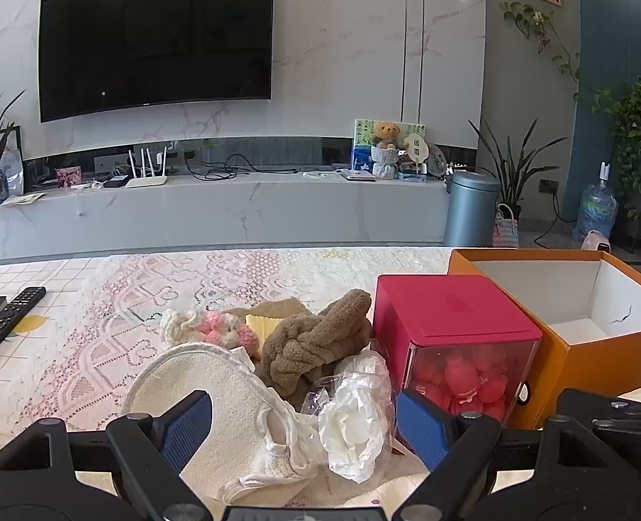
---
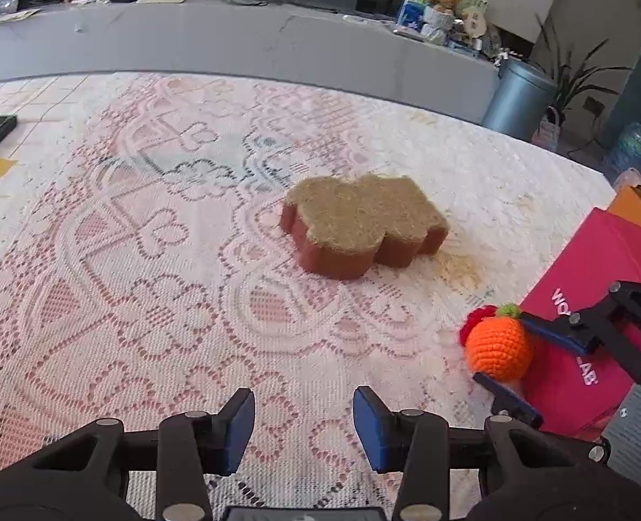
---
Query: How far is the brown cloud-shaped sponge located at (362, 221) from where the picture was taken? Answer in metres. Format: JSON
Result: {"answer_m": 0.28}
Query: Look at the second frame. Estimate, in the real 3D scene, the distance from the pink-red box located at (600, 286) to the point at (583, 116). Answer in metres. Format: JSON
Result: {"answer_m": 2.49}
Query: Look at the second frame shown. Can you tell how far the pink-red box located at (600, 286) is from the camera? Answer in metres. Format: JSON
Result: {"answer_m": 0.19}
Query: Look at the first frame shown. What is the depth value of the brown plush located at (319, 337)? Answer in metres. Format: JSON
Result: {"answer_m": 0.30}
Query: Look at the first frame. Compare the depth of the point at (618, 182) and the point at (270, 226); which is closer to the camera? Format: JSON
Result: {"answer": "point at (270, 226)"}
